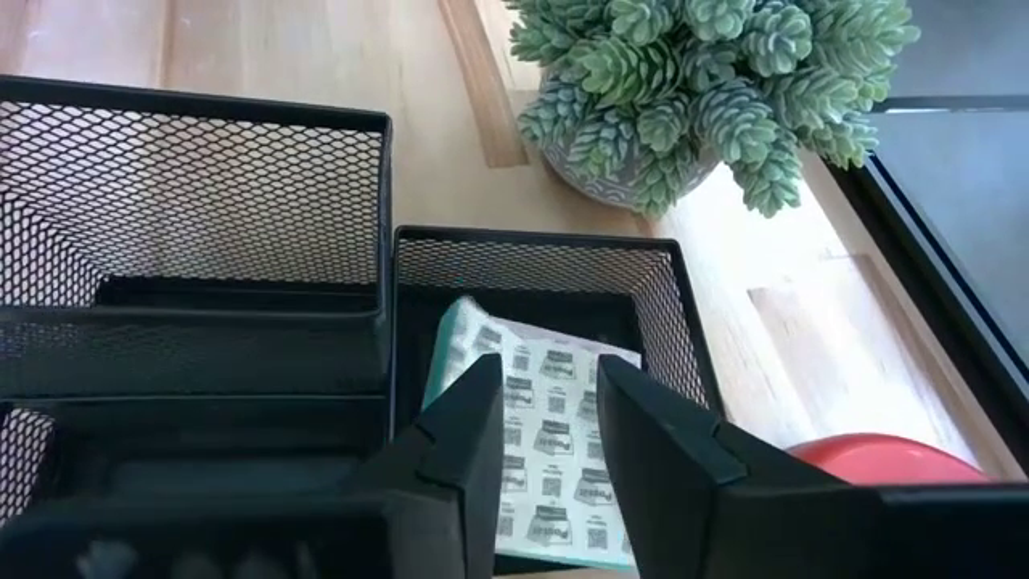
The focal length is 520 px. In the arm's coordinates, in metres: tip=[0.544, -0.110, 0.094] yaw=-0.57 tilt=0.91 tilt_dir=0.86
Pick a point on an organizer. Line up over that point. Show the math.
Organizer: pixel (241, 290)
Going straight down, the gripper lands at: (494, 468)
Offset right in the picture ~ -0.099 m
Offset up in the picture ~ 0.059 m
Picture right, in the arm's axes = (cos(yaw), sin(yaw)) = (cos(-0.57), sin(-0.57)) = (0.842, -0.540)
Picture up, in the arm's axes = (-sin(yaw), cos(yaw)) = (0.540, 0.842)
Move = offset right * picture right + offset up * picture up = -0.099 * (0.842, -0.540) + 0.059 * (0.540, 0.842) = (-0.051, 0.103) m
New position = tip + move = (0.544, -0.110) + (-0.051, 0.103) = (0.493, -0.007) m
Distance to move = sqrt((-0.051)**2 + 0.103**2) = 0.115 m
Already lined up (within 0.02 m)? 0.115 >= 0.02, so no
